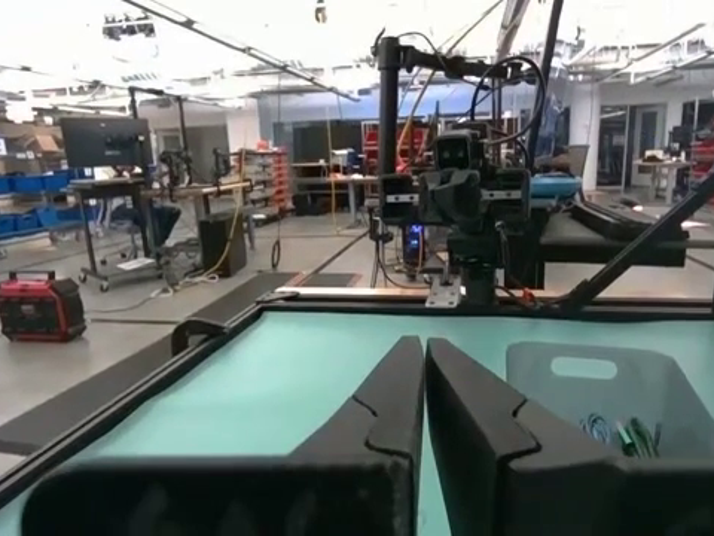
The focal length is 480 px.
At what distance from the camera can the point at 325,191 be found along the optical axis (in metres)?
4.819

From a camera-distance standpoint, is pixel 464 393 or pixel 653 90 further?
pixel 653 90

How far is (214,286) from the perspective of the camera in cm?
324.3

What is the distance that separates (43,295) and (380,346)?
2804 mm

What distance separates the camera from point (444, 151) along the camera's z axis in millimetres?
562

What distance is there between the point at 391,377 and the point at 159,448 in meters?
0.410

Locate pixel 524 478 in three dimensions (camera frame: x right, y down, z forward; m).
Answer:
(0.019, 0.023, 0.052)

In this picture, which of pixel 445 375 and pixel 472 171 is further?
pixel 472 171

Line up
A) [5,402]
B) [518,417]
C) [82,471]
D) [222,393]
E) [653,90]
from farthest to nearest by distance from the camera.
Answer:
[653,90]
[5,402]
[222,393]
[518,417]
[82,471]

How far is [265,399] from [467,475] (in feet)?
1.436

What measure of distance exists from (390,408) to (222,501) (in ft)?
0.125

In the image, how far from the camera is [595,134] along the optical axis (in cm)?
429.0

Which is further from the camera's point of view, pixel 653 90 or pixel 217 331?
pixel 653 90

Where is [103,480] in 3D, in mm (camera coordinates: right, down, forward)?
(-18, 15, 35)

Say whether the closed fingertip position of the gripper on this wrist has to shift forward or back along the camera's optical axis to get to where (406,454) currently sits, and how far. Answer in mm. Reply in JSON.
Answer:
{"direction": "back", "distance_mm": 53}

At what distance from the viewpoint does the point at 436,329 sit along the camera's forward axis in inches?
24.08

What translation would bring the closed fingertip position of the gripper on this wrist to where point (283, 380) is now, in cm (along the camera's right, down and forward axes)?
(-9.3, 10.0, 40.8)

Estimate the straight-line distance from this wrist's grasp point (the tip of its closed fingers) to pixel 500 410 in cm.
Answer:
4.0

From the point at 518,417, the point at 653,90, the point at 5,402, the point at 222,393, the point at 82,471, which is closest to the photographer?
the point at 82,471

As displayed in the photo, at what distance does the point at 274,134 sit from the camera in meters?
4.904

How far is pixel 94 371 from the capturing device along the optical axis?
7.435 ft

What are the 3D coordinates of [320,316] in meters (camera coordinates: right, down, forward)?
(-0.050, 0.068, 0.682)

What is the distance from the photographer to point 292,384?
1.655 ft

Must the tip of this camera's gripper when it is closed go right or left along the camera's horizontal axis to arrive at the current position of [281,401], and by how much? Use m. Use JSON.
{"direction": "left", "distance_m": 0.089}

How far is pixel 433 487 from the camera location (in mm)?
347

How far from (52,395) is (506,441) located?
8.113 ft
